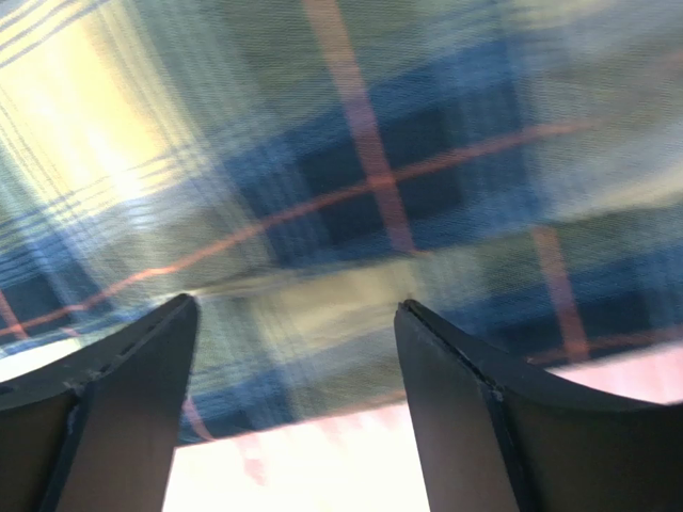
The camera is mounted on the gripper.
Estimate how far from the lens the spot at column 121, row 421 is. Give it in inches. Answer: 3.4 inches.
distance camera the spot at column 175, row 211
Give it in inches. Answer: 5.4 inches.
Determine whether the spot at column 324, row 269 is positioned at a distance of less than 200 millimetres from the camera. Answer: Yes.
